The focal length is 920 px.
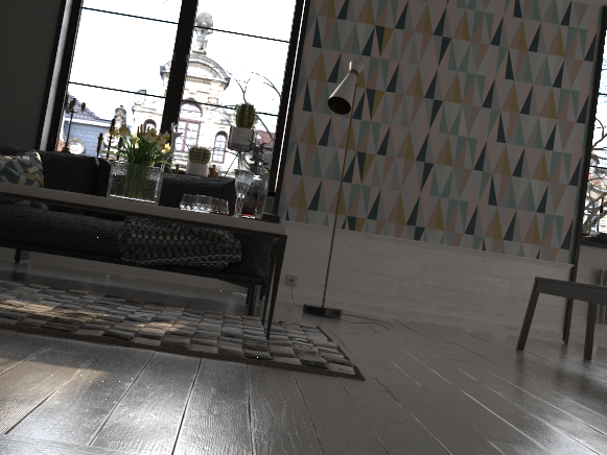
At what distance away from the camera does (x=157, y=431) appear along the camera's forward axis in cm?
200

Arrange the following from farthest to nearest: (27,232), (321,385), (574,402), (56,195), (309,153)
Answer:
(309,153) → (27,232) → (56,195) → (574,402) → (321,385)

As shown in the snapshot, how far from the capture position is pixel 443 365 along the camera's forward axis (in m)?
4.16

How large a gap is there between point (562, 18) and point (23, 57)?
4.11 m

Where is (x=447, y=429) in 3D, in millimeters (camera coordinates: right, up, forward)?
(390, -545, 2546)

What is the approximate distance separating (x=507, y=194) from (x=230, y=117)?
31.3 meters

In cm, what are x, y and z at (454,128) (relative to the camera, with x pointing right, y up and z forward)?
(116, 75, 701)

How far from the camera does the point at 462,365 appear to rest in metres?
4.28

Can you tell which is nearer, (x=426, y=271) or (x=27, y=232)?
(x=27, y=232)

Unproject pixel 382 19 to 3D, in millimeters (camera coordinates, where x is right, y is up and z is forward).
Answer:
(608, 1594, 6974)

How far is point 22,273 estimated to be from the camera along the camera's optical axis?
18.9 ft

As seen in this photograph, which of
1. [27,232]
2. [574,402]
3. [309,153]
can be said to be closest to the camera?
[574,402]

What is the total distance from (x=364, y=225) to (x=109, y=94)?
32053 millimetres

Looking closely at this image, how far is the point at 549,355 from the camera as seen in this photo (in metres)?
5.64

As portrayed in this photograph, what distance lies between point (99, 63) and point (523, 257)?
32714 mm

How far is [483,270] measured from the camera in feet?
23.0

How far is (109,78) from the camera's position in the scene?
37411 mm

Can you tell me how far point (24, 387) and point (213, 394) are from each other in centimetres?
52

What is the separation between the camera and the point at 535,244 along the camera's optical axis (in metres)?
7.04

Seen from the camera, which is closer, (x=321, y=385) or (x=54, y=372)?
(x=54, y=372)

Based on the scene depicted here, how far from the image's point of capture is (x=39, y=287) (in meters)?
4.78

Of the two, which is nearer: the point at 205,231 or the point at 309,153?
the point at 205,231

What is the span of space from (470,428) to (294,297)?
4315mm
